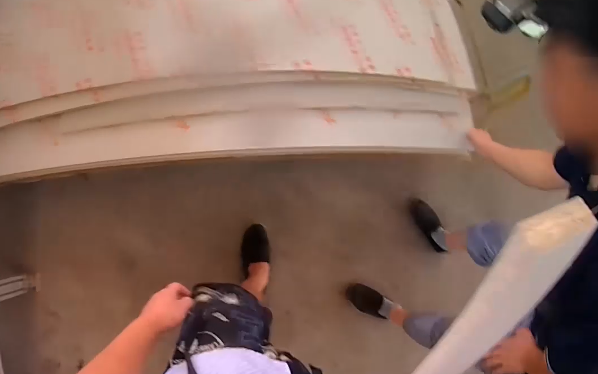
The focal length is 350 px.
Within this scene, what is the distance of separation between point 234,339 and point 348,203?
76.2cm

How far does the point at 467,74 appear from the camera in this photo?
1024 millimetres

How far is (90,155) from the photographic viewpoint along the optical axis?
34.30 inches

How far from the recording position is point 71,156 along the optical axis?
0.860 m

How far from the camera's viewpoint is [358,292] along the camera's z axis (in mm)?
1302

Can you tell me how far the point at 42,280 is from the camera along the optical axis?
1.103 meters

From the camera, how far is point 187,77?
2.799 ft

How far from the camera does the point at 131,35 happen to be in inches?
32.31

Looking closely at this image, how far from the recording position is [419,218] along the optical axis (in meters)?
1.344

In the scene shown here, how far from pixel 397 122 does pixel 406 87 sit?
0.356 feet

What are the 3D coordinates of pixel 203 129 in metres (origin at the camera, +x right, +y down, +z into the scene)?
(-0.252, -0.158, 0.903)

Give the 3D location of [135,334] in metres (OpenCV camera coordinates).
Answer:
(-0.234, 0.217, 0.436)

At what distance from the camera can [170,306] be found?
20.78 inches

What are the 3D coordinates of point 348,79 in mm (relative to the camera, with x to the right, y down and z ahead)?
(147, -295, 929)

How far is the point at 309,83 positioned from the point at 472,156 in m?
0.647

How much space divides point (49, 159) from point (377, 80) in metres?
0.998
